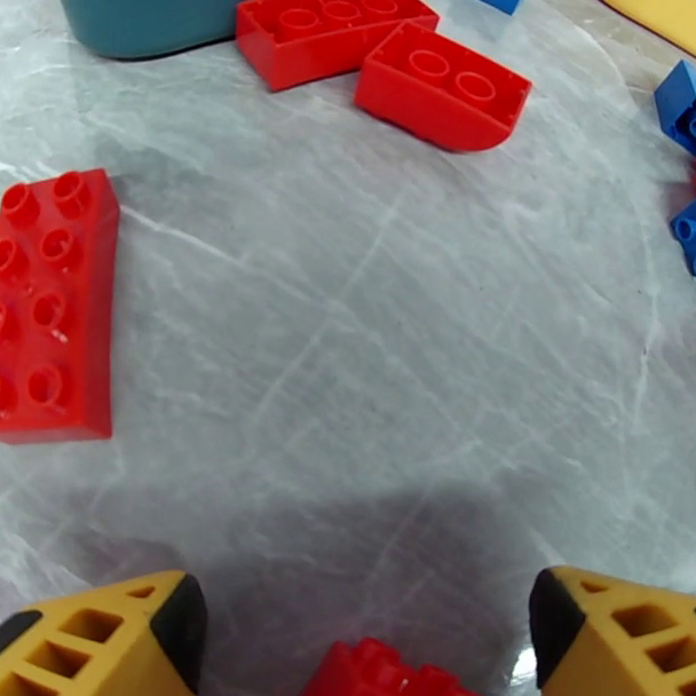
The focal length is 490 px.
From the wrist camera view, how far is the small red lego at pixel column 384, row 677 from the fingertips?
Around 20 millimeters, I'd say.
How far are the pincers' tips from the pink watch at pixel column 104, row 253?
No pink watch in view, so I can't say.
